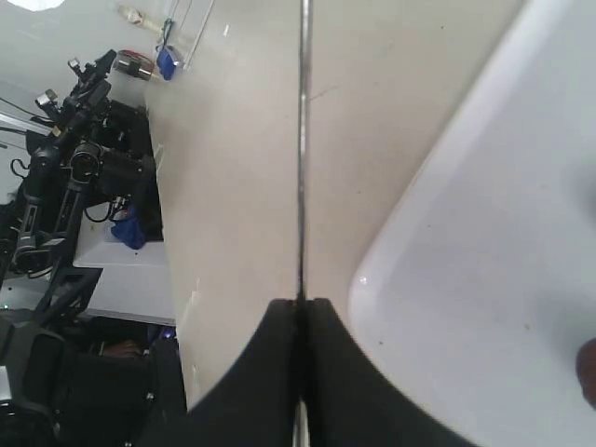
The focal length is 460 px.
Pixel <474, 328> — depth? approximately 21.9 cm
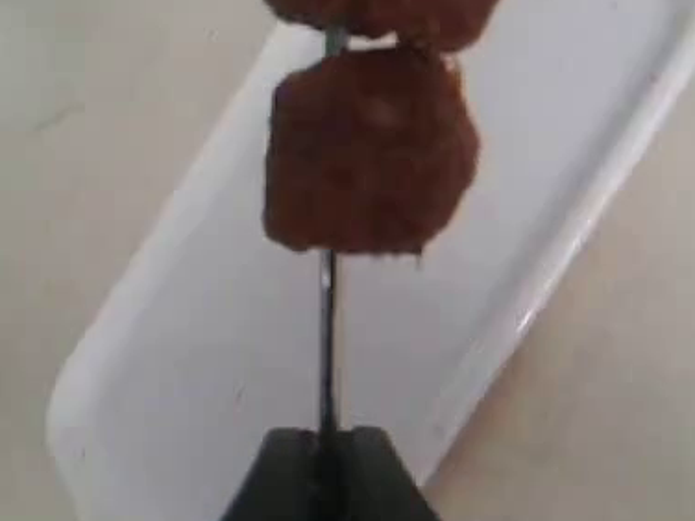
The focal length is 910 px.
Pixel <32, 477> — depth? approximately 38.4 cm
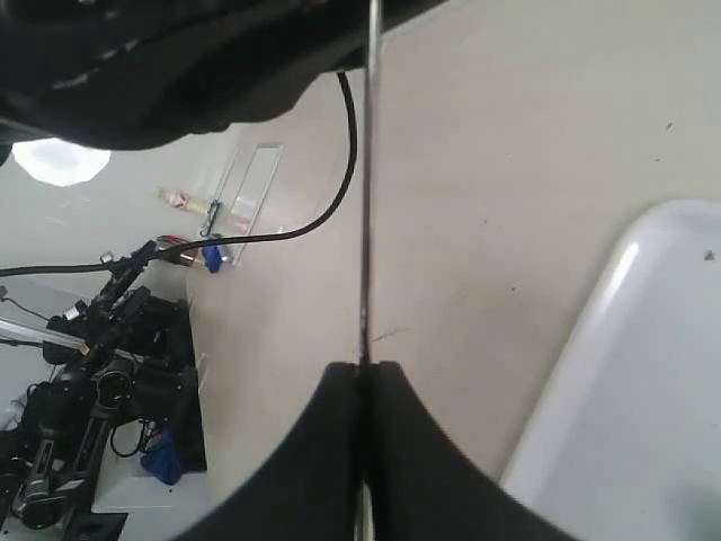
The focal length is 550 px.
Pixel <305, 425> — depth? approximately 8.9 cm
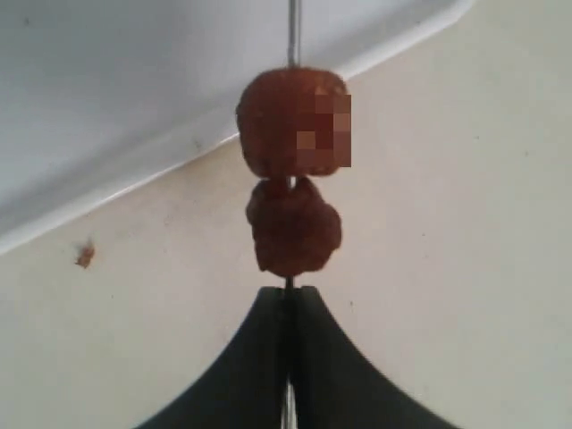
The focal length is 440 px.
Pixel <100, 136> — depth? approximately 18.0 cm
